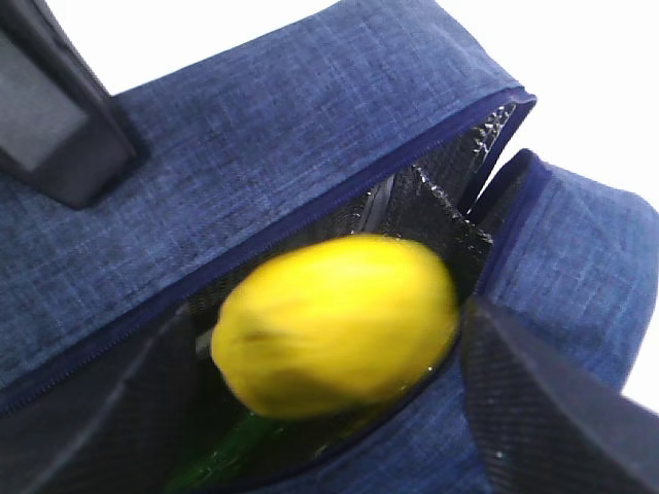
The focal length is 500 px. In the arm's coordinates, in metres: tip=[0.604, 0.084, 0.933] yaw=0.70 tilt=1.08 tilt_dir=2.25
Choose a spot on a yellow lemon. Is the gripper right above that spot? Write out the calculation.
Yellow lemon: pixel (336, 340)
Going straight down, the gripper lands at: (326, 334)
Gap right in the image ~ 0.002 m
Gap up in the image ~ -0.001 m
Image right, in the arm's axes = (cos(yaw), sin(yaw)) = (cos(0.70), sin(0.70)) = (0.765, 0.644)
Image up, in the arm's axes = (-sin(yaw), cos(yaw)) = (-0.644, 0.765)
Move = gap right * image right + gap up * image up = 0.002 * (0.765, 0.644) + (-0.001) * (-0.644, 0.765) = (0.002, 0.001) m
Goal = tip + move = (0.604, 0.084) + (0.002, 0.001) = (0.606, 0.085) m
Length of the move = sqrt(0.002**2 + 0.001**2) = 0.002 m
Lined up (within 0.02 m)? 0.002 < 0.02, so yes
